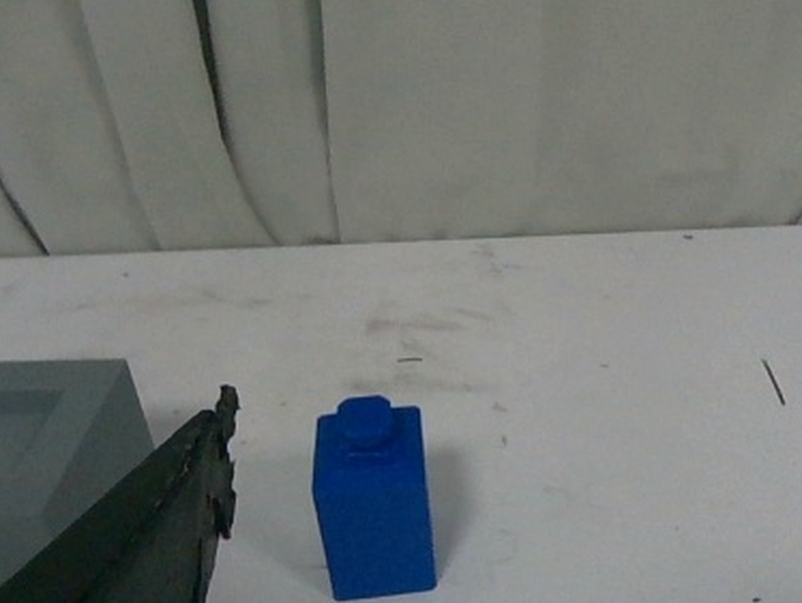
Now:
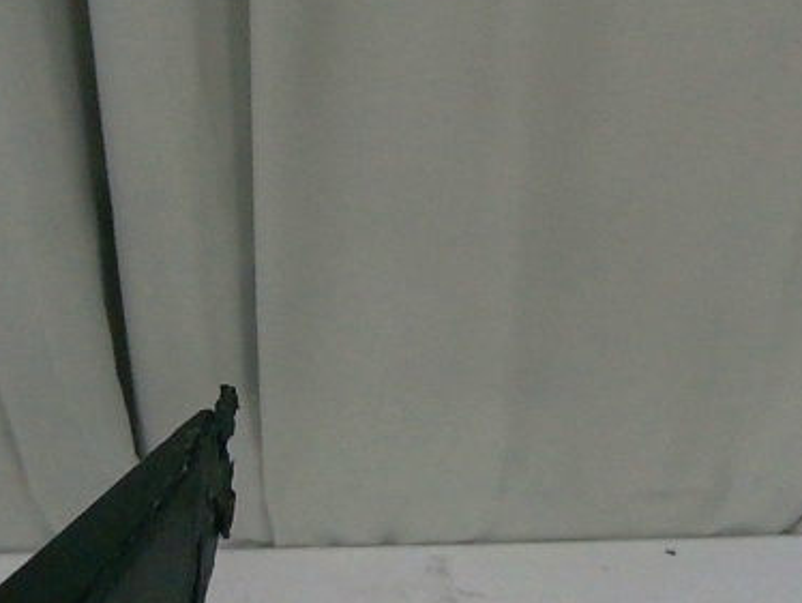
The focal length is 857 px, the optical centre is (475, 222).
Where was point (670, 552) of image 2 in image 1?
[687, 237]
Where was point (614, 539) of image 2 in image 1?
[637, 232]
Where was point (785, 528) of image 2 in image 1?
[793, 218]
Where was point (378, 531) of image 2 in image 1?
[430, 224]
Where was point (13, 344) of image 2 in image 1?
[116, 31]
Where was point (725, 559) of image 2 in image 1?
[736, 244]
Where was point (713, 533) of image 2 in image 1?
[724, 224]
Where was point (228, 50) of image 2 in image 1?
out of view
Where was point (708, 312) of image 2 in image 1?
out of view
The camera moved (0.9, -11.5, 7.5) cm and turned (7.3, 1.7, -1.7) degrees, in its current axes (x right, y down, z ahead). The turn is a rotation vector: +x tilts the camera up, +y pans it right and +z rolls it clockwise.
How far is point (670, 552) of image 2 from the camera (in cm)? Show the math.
Match in image 1: (687, 237)
Lens distortion: small
Corrected for the turn = (687, 237) rotated by (-7.3, -1.7, 1.7) degrees = (660, 353)
Shift in y = 353 - 552 = -199 px
Pixels from centre = 353 - 222 = 131 px
Depth = (focal length · move down - pixels from centre · move ahead) / shift = (857 · (-11.5) - 131 · 7.5) / (-199) = (-9855.5 - 982.5) / (-199) = -10838 / (-199) = 54.5 cm
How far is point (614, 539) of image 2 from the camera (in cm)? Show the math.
Match in image 1: (637, 232)
Lens distortion: small
Corrected for the turn = (637, 232) rotated by (-7.3, -1.7, 1.7) degrees = (610, 346)
Shift in y = 346 - 539 = -193 px
Pixels from centre = 346 - 222 = 124 px
Depth = (focal length · move down - pixels from centre · move ahead) / shift = (857 · (-11.5) - 124 · 7.5) / (-193) = (-9855.5 - 930) / (-193) = -10785.5 / (-193) = 55.9 cm
